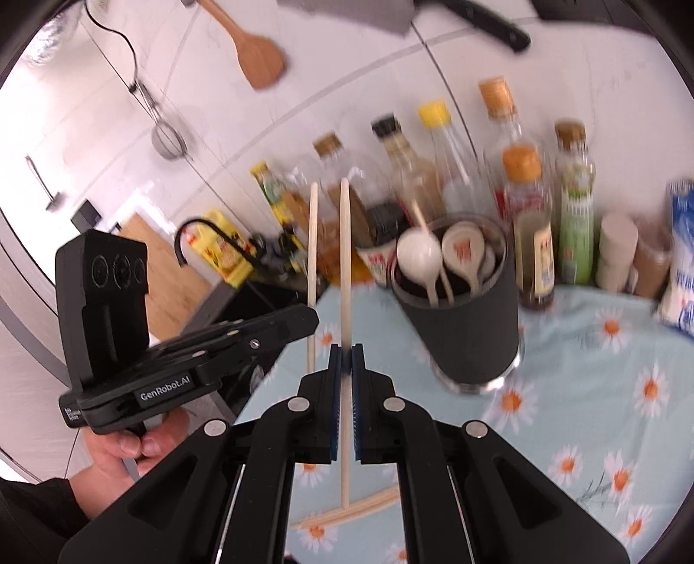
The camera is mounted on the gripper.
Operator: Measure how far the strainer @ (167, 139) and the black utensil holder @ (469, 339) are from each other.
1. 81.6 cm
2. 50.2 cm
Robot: 1
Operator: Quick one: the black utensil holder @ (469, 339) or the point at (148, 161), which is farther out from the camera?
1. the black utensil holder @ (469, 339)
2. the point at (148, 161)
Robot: 2
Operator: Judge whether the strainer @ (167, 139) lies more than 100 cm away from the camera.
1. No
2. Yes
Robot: 1
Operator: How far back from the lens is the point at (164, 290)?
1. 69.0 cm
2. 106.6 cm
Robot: 1
